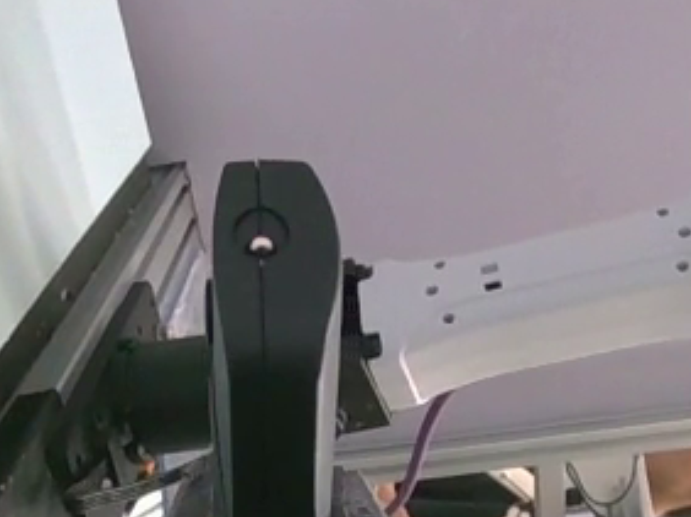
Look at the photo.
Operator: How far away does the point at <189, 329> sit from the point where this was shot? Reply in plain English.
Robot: Approximately 0.702 m.
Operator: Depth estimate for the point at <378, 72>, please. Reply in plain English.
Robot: The depth is 0.765 m.
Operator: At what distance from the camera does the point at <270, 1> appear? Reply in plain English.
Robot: I'd estimate 0.743 m.
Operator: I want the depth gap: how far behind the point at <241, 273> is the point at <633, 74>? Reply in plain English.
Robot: About 0.675 m further away.
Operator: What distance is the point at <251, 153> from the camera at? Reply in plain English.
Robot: The point at <251, 153> sits about 0.790 m away.
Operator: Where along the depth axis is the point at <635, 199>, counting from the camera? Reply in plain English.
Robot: The depth is 0.806 m.
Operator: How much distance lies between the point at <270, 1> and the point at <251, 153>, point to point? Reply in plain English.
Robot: Approximately 0.121 m.
